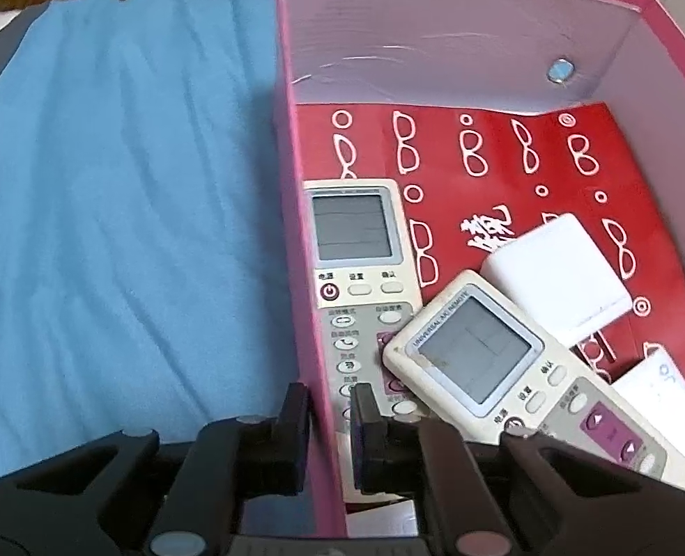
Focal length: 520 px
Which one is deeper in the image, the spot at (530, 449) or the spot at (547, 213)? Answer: spot at (547, 213)
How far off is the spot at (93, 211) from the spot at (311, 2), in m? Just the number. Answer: 0.146
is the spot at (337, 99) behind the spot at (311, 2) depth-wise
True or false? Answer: True.
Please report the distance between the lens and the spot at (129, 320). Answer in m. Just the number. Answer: 0.217
